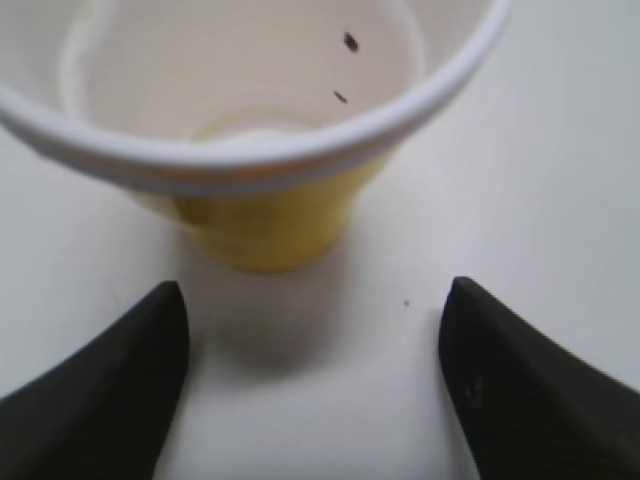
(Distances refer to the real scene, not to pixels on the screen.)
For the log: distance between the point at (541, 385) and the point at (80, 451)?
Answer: 6.8 centimetres.
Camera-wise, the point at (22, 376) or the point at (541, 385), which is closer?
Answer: The point at (541, 385).
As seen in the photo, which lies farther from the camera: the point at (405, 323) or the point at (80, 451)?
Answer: The point at (405, 323).
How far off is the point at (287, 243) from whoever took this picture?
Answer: 12.3 centimetres.
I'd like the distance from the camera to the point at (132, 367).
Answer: 8.7 centimetres.
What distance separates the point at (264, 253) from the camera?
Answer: 12.4 centimetres.
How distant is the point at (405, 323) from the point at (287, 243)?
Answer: 3.7 centimetres.
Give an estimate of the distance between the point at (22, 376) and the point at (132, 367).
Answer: 5.4 centimetres.
